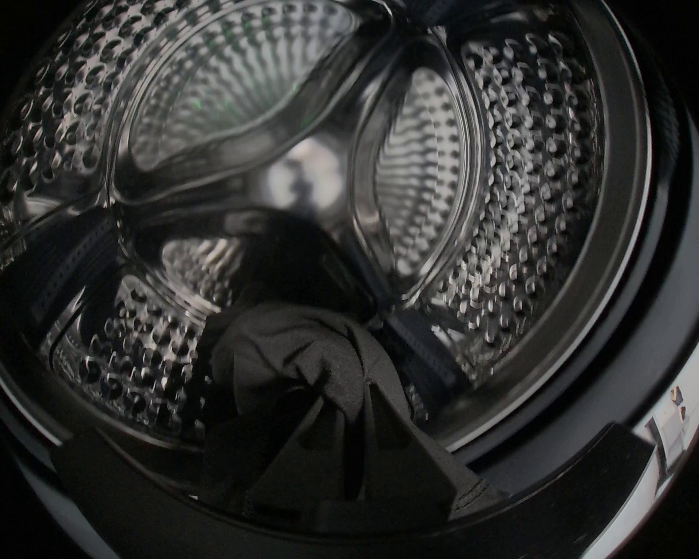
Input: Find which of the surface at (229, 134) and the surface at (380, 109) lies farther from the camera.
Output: the surface at (380, 109)
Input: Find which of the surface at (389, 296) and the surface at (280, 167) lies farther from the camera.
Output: the surface at (389, 296)
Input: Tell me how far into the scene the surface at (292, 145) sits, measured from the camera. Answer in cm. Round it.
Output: 15 cm
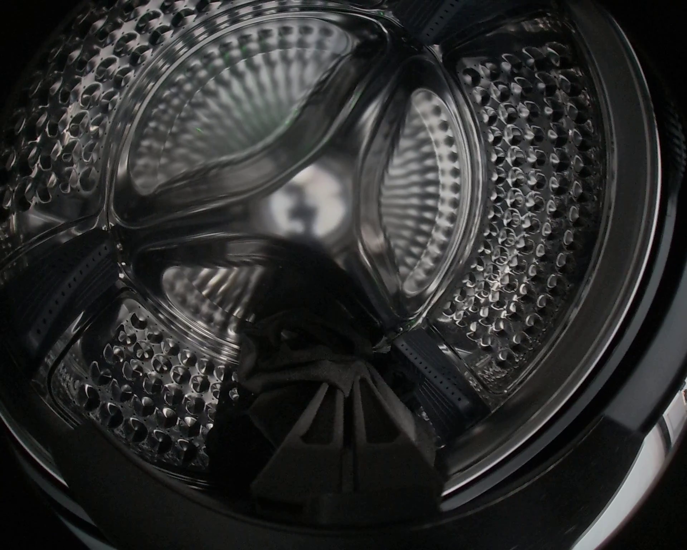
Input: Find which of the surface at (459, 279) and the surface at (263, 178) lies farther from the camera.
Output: the surface at (459, 279)
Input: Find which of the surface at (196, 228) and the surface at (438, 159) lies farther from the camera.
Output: the surface at (438, 159)
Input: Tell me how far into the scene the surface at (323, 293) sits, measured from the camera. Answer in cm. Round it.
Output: 23 cm
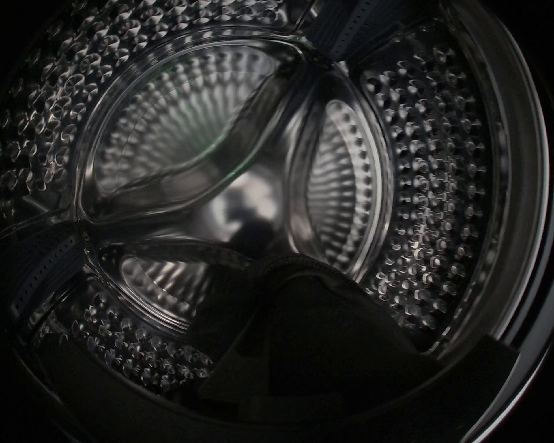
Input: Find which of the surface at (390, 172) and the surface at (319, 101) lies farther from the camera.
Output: the surface at (390, 172)
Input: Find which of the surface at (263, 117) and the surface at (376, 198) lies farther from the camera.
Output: the surface at (376, 198)
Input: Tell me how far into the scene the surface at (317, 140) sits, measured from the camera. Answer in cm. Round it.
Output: 18 cm
